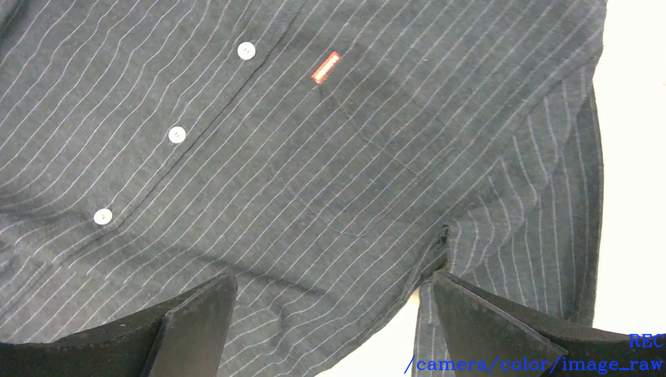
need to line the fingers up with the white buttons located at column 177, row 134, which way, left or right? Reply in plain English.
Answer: I'd say left.
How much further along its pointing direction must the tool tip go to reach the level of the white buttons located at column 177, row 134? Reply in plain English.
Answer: About 5.4 inches along the axis.
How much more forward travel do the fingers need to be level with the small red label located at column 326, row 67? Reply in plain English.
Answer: 6.4 inches along the approach axis.
